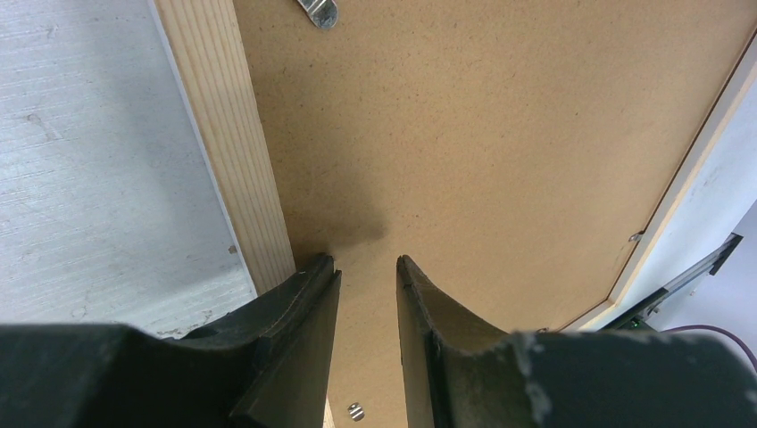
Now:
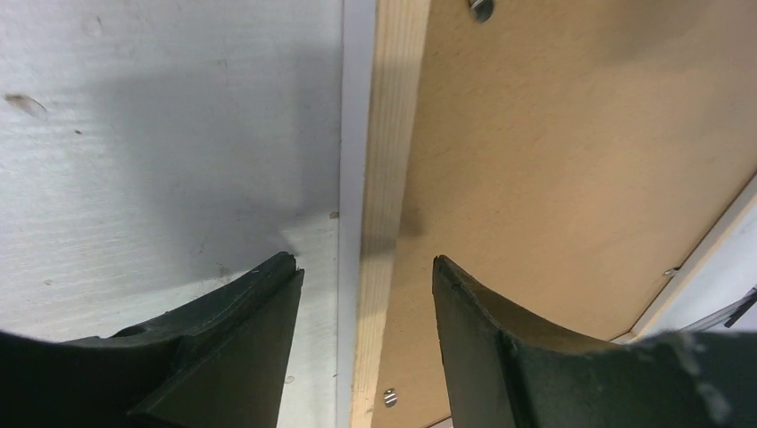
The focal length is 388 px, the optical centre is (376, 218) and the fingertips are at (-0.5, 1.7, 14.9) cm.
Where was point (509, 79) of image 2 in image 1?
[384, 82]
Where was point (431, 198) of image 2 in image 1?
[334, 215]
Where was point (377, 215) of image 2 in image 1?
[261, 251]
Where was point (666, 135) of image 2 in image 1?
[589, 107]
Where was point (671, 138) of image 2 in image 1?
[596, 110]
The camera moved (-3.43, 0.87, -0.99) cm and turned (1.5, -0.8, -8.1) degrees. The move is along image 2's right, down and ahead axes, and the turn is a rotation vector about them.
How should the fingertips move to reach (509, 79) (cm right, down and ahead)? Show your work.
Same point in image 1: (384, 82)
Lens distortion: small
With the camera's turn undone = (384, 82) rotated by (-1.5, 0.8, 8.1) degrees = (408, 96)
Disparity in x = 408 - 509 = -101 px
Pixels from centre = 408 - 376 = 32 px
Depth = (focal length × move right - pixels from centre × move ahead) / disparity = (388 × (-3.43) - 32 × (-0.99)) / (-101) = (-1330.84 - (-31.68)) / (-101) = -1299.16 / (-101) = 12.9 cm
Right of the camera = (x - centre x) × depth / focal length = (509 - 376) × 12.9 / 388 = 4.4 cm
Down from the camera = (y - centre y) × depth / focal length = (79 - 218) × 12.9 / 388 = -4.6 cm
From the fingertips = (right, down, depth) - fingertips = (4.4, -4.6, 12.9) - (-0.5, 1.7, 14.9) = (4.9, -6.3, -2.0) cm
Would closing now pinch that exact spot? no
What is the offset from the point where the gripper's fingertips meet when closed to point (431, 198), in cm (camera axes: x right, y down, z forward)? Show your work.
Same point in image 1: (334, 215)
Lens distortion: small
With the camera's turn undone = (334, 215) rotated by (-1.5, 0.8, 8.1) degrees = (340, 220)
Disparity in x = 340 - 431 = -91 px
Pixels from centre = 340 - 376 = -36 px
Depth = (focal length × move right - pixels from centre × move ahead) / disparity = (388 × (-3.43) - (-36) × (-0.99)) / (-91) = (-1330.84 - 35.64) / (-91) = -1366.48 / (-91) = 15.0 cm
Right of the camera = (x - centre x) × depth / focal length = (431 - 376) × 15.0 / 388 = 2.1 cm
Down from the camera = (y - centre y) × depth / focal length = (198 - 218) × 15.0 / 388 = -0.8 cm
From the fingertips = (right, down, depth) - fingertips = (2.1, -0.8, 15.0) - (-0.5, 1.7, 14.9) = (2.6, -2.5, 0.1) cm
Would closing now pinch that exact spot? no
